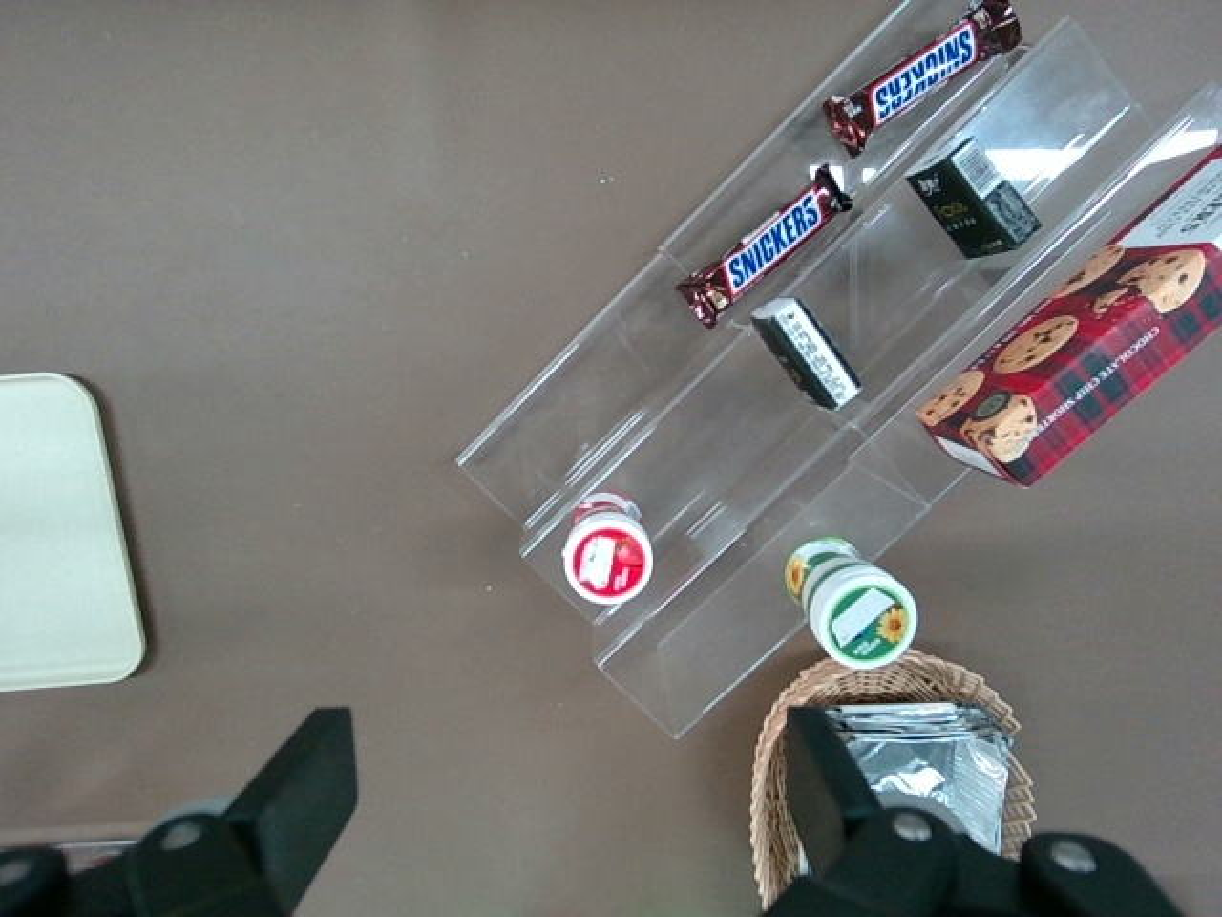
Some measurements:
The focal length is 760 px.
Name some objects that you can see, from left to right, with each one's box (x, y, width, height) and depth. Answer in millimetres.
1. clear acrylic tiered shelf: [460, 0, 762, 736]; 610 mm
2. white plastic bottle: [561, 493, 92, 113]; 416 mm
3. chocolate candy bar: [676, 166, 176, 163]; 504 mm
4. wicker basket: [750, 650, 287, 257]; 619 mm
5. chocolate candy bar: [752, 298, 109, 113]; 433 mm
6. white plastic bottle: [785, 537, 133, 132]; 385 mm
7. silver foil packet: [825, 703, 187, 151]; 582 mm
8. small black box: [907, 138, 134, 120]; 447 mm

